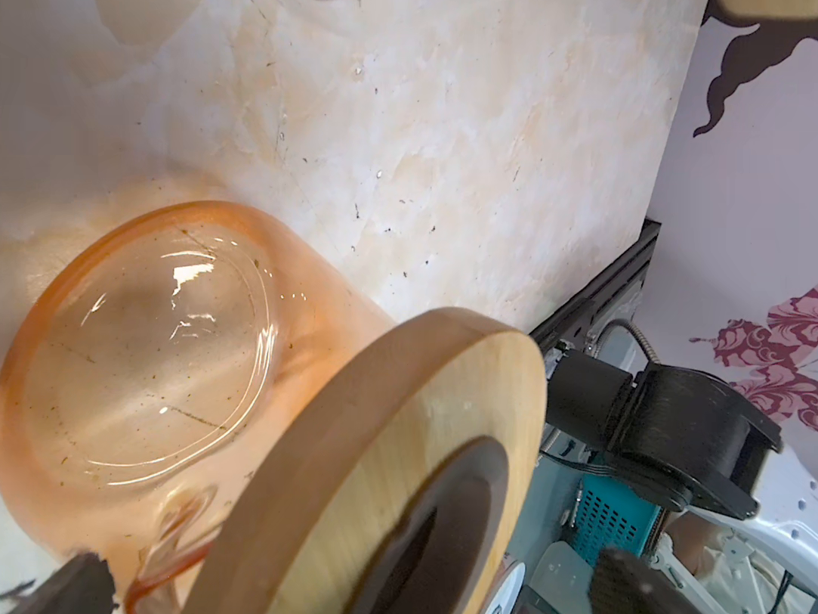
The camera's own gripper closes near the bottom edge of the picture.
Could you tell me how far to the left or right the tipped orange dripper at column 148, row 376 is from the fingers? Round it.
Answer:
Left by 6 centimetres.
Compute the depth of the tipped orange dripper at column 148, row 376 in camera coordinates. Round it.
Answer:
15 centimetres.
